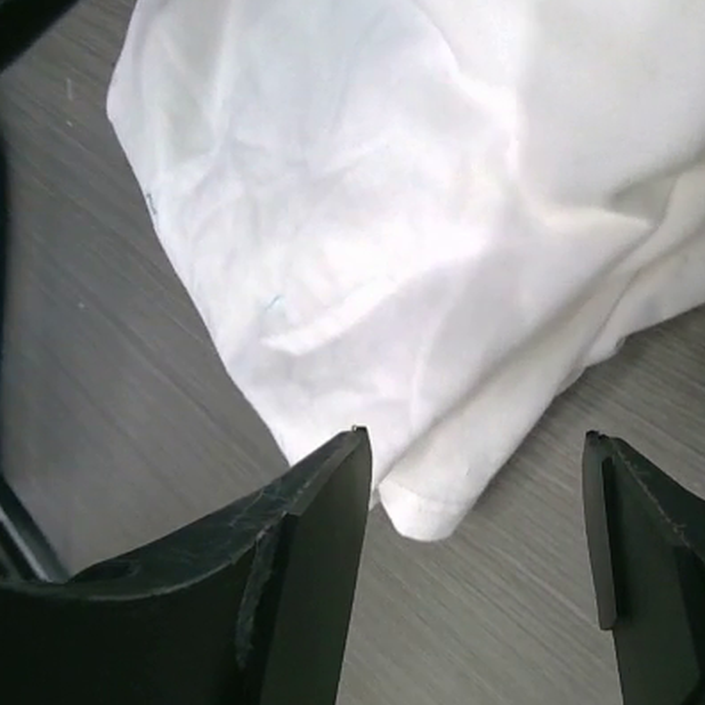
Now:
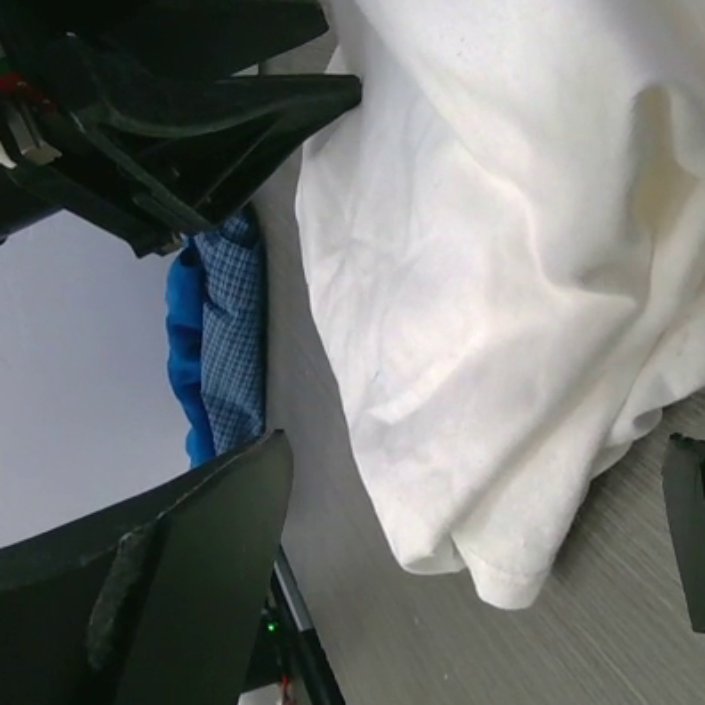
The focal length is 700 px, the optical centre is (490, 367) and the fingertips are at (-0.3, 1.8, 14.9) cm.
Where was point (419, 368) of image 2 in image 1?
[344, 291]
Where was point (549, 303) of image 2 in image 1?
[532, 223]
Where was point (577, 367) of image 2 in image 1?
[575, 287]
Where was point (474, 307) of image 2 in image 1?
[432, 225]
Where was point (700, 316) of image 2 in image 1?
out of view
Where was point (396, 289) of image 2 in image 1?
[315, 202]
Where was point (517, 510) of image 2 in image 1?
[469, 435]
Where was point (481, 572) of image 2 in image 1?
[406, 506]
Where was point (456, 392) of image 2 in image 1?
[403, 316]
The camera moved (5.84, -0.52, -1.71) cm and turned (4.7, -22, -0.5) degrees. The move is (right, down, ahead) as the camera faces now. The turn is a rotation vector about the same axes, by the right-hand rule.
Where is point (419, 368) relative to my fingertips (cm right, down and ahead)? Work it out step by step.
In image 1: (344, 291)
Lens distortion: small
Corrected for the turn = (344, 291) rotated by (-4.7, 22, 0.5) degrees = (617, 350)
Parallax in x = 617 - 419 = 198 px
Pixels from centre = 617 - 490 = 127 px
Depth = (focal length × move right - pixels from centre × move ahead) / parallax = (700 × 5.84 - 127 × (-1.71)) / 198 = (4088 - (-217.17)) / 198 = 4305.17 / 198 = 21.7 cm
Right of the camera = (x - centre x) × depth / focal length = (419 - 490) × 21.7 / 700 = -2.2 cm
Down from the camera = (y - centre y) × depth / focal length = (368 - 367) × 21.7 / 700 = 0.0 cm
From the fingertips = (right, down, depth) - fingertips = (-2.2, 0.0, 21.7) - (-0.3, 1.8, 14.9) = (-1.9, -1.8, 6.8) cm
Between the fingers? no
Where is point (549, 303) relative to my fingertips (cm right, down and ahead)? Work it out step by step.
In image 1: (532, 223)
Lens distortion: small
Corrected for the turn = (532, 223) rotated by (-4.7, 22, 0.5) degrees = (821, 273)
Parallax in x = 821 - 549 = 272 px
Pixels from centre = 821 - 490 = 331 px
Depth = (focal length × move right - pixels from centre × move ahead) / parallax = (700 × 5.84 - 331 × (-1.71)) / 272 = (4088 - (-566.01)) / 272 = 4654.01 / 272 = 17.1 cm
Right of the camera = (x - centre x) × depth / focal length = (549 - 490) × 17.1 / 700 = 1.4 cm
Down from the camera = (y - centre y) × depth / focal length = (303 - 367) × 17.1 / 700 = -1.6 cm
From the fingertips = (right, down, depth) - fingertips = (1.4, -1.6, 17.1) - (-0.3, 1.8, 14.9) = (1.7, -3.4, 2.2) cm
Between the fingers? no
